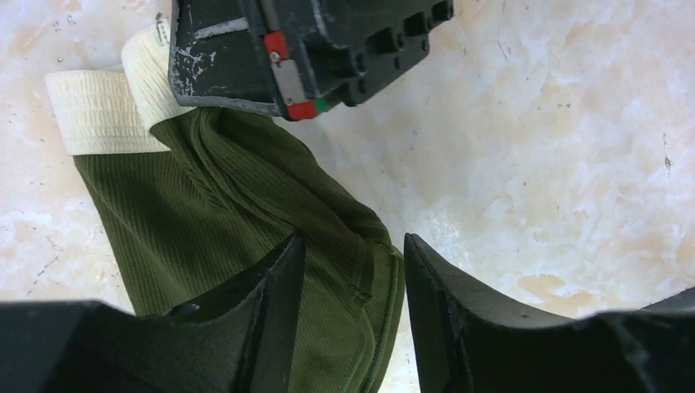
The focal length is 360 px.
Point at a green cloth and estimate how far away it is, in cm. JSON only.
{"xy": [203, 202], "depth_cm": 16.6}
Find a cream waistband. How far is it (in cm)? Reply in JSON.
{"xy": [109, 104], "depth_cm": 15.7}
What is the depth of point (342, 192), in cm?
16.7
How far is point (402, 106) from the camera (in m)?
0.19
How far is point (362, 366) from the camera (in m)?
0.19
